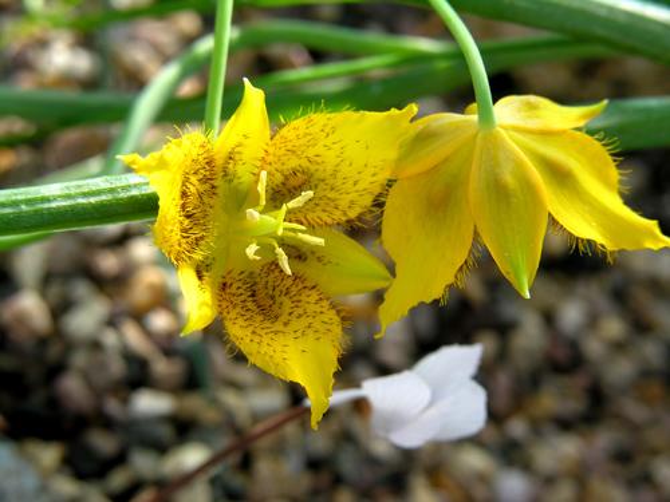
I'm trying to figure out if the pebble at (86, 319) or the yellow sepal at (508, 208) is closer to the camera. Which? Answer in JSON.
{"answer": "yellow sepal"}
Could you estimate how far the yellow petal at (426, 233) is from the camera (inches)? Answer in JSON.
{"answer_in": 7.2}
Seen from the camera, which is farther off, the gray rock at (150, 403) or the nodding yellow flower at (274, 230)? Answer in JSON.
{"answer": "gray rock"}
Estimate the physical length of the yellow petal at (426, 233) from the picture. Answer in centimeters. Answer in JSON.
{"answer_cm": 2.1}
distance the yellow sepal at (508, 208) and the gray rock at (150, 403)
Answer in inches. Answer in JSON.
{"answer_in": 4.6}
